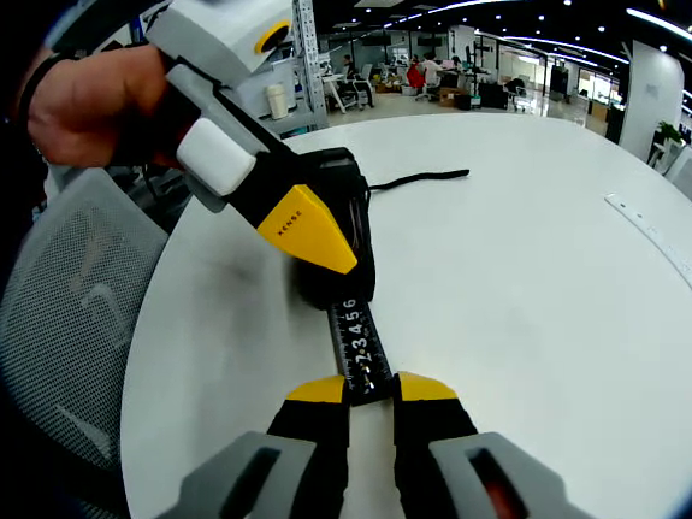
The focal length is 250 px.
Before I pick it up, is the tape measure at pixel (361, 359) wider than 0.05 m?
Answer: nope
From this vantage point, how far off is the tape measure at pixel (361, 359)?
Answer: about 115 mm
